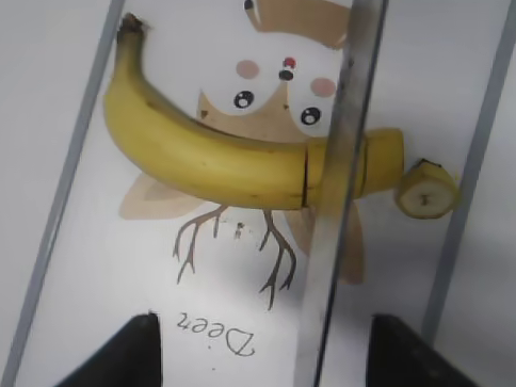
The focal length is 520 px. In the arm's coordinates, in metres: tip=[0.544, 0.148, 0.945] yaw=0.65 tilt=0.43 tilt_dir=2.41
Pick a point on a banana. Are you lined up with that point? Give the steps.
Banana: pixel (208, 156)
Spot straight below the gripper: (284, 294)
Gap right in the picture ≈ -0.036 m
Gap up in the picture ≈ 0.067 m
Picture right, in the arm's axes = (cos(yaw), sin(yaw)) = (cos(0.65), sin(0.65)) = (0.796, 0.605)
Picture up, in the arm's axes = (-sin(yaw), cos(yaw)) = (-0.605, 0.796)
Move = gap right · picture right + gap up · picture up = -0.036 · (0.796, 0.605) + 0.067 · (-0.605, 0.796) = (-0.069, 0.032) m
New position = tip + move = (0.544, 0.148) + (-0.069, 0.032) = (0.475, 0.180) m
Distance to move = √((-0.069)² + 0.032²) = 0.076 m
Lined up (within 0.02 m)? 0.076 ≥ 0.02, so no
